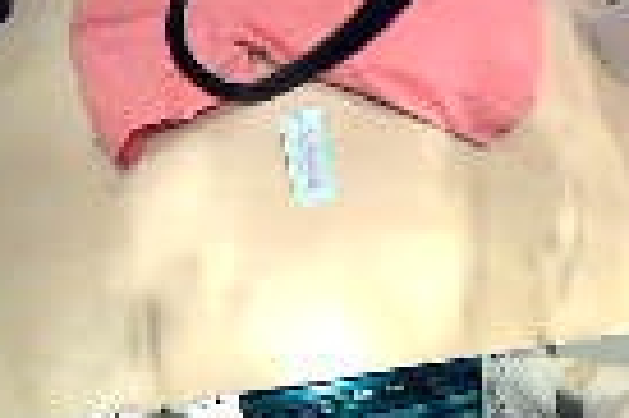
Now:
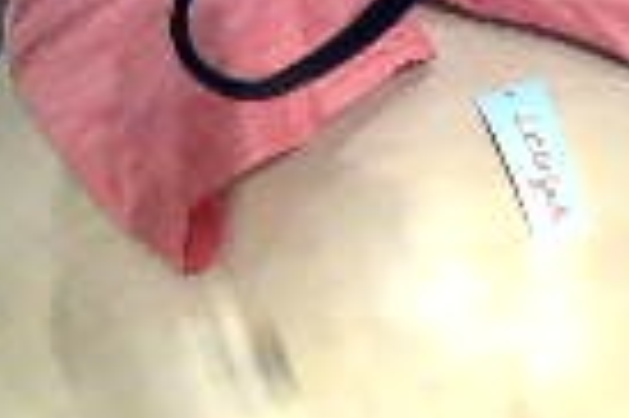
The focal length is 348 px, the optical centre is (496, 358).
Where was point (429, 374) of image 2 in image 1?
[214, 255]
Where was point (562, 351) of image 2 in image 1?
[305, 270]
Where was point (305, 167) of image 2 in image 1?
[188, 134]
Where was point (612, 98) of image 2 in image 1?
[375, 128]
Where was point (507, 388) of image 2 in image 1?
[261, 282]
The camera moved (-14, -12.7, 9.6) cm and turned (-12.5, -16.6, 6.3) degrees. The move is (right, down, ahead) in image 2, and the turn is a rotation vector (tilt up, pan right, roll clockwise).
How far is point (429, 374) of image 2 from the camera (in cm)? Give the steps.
Same point in image 1: (214, 255)
Lens distortion: too large to triangulate
Estimated depth ≈ 17.5 cm
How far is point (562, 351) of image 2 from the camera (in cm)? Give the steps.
Same point in image 1: (305, 270)
Lens distortion: too large to triangulate
Estimated depth ≈ 21.0 cm
